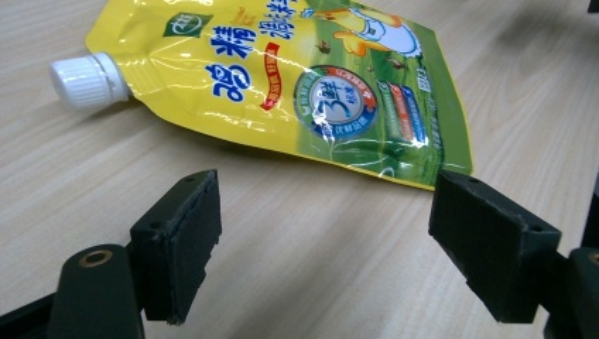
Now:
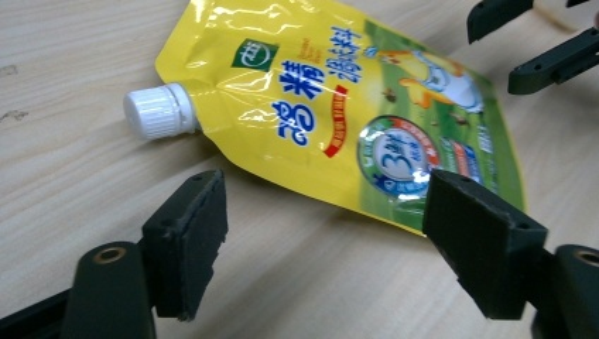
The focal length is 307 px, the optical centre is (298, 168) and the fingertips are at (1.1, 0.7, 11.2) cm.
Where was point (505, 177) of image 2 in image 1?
[446, 113]
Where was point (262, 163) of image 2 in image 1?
[196, 119]
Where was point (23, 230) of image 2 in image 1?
out of view
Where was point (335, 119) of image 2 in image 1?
[269, 74]
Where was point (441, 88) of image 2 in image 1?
[378, 37]
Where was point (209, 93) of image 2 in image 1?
[139, 62]
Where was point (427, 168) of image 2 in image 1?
[364, 110]
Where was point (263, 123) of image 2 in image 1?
[197, 85]
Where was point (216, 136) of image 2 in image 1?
[148, 98]
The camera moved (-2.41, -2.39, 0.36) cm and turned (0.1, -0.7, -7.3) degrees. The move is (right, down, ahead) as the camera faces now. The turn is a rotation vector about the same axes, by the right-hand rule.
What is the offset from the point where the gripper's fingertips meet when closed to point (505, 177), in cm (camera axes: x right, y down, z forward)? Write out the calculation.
Match in image 1: (446, 113)
Lens distortion: small
Corrected for the turn = (446, 113) rotated by (-0.1, 0.7, 7.3) degrees = (456, 133)
Shift in x = 456 - 505 = -49 px
Pixels from centre = 456 - 298 = 158 px
Depth = (focal length * move right - pixels from centre * move ahead) / shift = (307 * (-2.41) - 158 * 0.36) / (-49) = (-739.87 - 56.88) / (-49) = -796.75 / (-49) = 16.3 cm
Right of the camera = (x - centre x) * depth / focal length = (505 - 298) * 16.3 / 307 = 11.0 cm
Down from the camera = (y - centre y) * depth / focal length = (177 - 168) * 16.3 / 307 = 0.5 cm
From the fingertips = (right, down, depth) - fingertips = (11.0, 0.5, 16.3) - (1.1, 0.7, 11.2) = (9.9, -0.2, 5.1) cm
Between the fingers? no
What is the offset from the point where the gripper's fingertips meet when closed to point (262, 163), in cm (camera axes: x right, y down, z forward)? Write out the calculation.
Match in image 1: (196, 119)
Lens distortion: small
Corrected for the turn = (196, 119) rotated by (-0.1, 0.7, 7.3) degrees = (207, 107)
Shift in y = 107 - 163 = -56 px
Pixels from centre = 107 - 168 = -61 px
Depth = (focal length * move down - pixels from centre * move ahead) / shift = (307 * (-2.39) - (-61) * 0.36) / (-56) = (-733.73 - (-21.96)) / (-56) = -711.77 / (-56) = 12.7 cm
Right of the camera = (x - centre x) * depth / focal length = (262 - 298) * 12.7 / 307 = -1.5 cm
Down from the camera = (y - centre y) * depth / focal length = (163 - 168) * 12.7 / 307 = -0.2 cm
From the fingertips = (right, down, depth) - fingertips = (-1.5, -0.2, 12.7) - (1.1, 0.7, 11.2) = (-2.6, -0.9, 1.5) cm
Between the fingers? no
